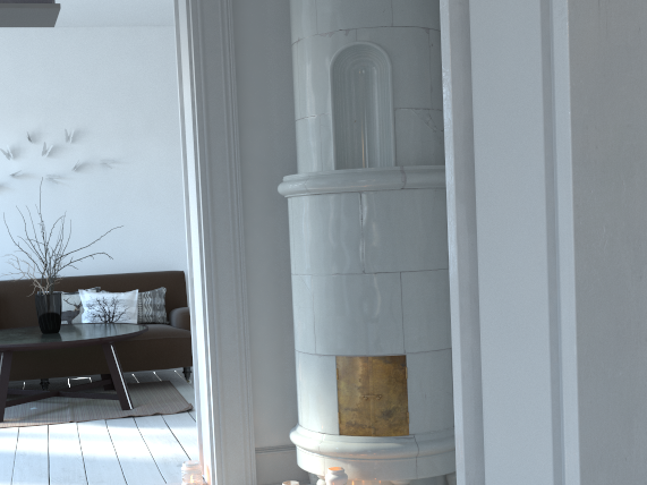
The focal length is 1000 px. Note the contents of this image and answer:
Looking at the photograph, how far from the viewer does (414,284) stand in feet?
12.7

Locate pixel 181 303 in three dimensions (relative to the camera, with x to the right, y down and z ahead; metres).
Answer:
(-1.13, 0.48, 7.96)

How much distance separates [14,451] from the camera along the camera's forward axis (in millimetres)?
5283

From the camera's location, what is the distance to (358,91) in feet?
13.2

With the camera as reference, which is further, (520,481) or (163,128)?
(163,128)

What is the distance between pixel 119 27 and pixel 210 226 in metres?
4.36

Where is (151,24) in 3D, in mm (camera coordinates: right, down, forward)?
(-1385, -1747, 8105)

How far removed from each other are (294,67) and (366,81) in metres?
0.33

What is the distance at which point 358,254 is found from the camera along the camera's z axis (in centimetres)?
385

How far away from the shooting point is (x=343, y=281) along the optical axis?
3.88 meters

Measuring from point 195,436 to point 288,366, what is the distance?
4.49 ft

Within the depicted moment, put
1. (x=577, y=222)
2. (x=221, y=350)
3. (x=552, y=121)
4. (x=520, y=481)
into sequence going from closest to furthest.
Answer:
(x=577, y=222) < (x=552, y=121) < (x=520, y=481) < (x=221, y=350)

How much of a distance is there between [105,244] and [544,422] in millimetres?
6990

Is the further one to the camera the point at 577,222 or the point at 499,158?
the point at 499,158

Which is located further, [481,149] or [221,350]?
[221,350]

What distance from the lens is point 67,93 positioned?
26.2 ft

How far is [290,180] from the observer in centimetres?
401

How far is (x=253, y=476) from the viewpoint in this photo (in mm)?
4286

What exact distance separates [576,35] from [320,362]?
279 cm

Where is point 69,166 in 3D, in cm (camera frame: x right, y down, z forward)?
(-203, -62, 798)

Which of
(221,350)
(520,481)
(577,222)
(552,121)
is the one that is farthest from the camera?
(221,350)

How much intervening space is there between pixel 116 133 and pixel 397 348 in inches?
190

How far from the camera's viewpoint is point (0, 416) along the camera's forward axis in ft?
20.2
